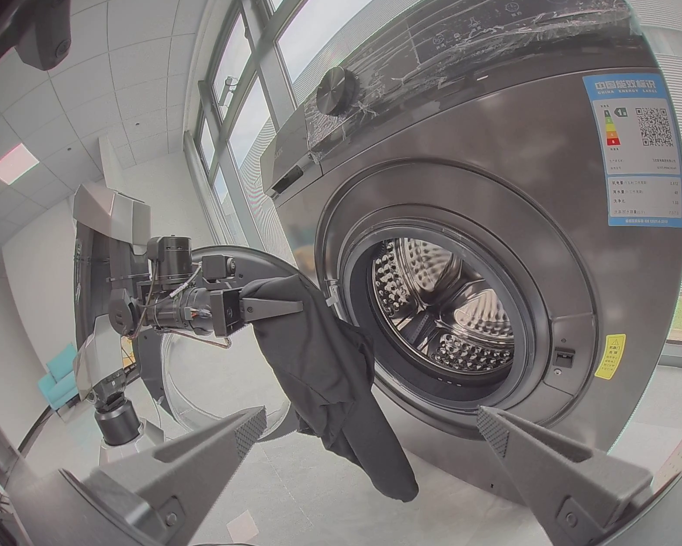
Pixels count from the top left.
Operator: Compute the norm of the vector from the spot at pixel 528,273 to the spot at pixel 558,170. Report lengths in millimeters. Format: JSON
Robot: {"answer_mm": 95}
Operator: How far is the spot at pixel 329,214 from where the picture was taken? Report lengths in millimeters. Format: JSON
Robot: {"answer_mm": 353}
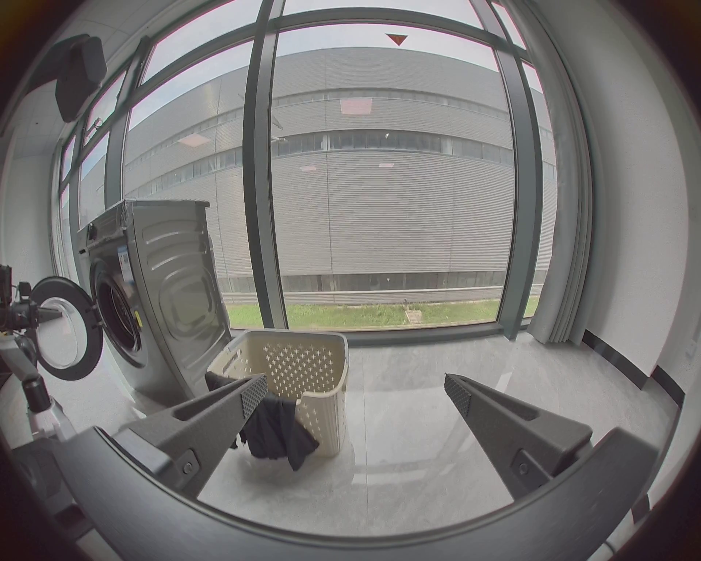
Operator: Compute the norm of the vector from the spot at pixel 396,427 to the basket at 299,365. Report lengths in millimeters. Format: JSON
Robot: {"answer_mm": 433}
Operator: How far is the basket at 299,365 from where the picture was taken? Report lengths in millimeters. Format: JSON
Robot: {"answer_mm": 649}
